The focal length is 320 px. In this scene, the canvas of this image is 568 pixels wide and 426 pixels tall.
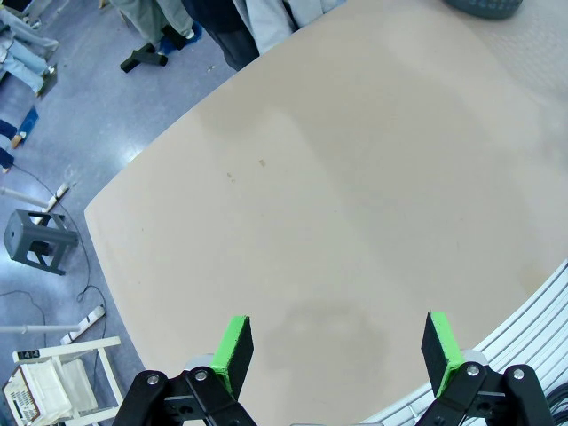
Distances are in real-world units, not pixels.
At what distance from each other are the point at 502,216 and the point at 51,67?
343.8 cm

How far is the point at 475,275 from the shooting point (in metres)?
0.37

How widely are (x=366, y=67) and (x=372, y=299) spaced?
36.4cm

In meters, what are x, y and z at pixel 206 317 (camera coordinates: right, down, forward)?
(-0.120, 0.156, 0.472)

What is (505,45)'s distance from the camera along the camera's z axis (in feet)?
1.35

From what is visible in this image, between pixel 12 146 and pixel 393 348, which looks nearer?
pixel 393 348

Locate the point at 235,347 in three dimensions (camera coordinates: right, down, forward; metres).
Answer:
(-0.017, 0.046, 0.107)

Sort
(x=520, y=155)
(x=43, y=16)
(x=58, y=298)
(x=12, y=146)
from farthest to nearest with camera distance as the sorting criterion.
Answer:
1. (x=43, y=16)
2. (x=12, y=146)
3. (x=58, y=298)
4. (x=520, y=155)

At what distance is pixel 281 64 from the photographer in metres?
0.52

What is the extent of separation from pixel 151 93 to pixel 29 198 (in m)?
1.08

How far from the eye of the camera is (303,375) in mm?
414

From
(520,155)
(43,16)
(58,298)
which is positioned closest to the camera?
(520,155)

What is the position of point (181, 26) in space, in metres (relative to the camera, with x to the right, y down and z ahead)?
(-0.640, -1.199, 1.698)

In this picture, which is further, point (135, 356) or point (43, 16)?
point (43, 16)

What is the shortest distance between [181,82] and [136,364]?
1.59m

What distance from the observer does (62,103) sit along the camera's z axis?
2070 mm

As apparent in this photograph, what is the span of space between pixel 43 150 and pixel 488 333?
9.405 ft

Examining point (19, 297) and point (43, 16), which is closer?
point (19, 297)

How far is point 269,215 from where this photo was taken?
1.559 feet

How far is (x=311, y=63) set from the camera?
0.51 metres

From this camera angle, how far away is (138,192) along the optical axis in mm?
557

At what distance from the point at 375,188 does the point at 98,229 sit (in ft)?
1.72

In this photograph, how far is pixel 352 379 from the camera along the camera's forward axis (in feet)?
1.29
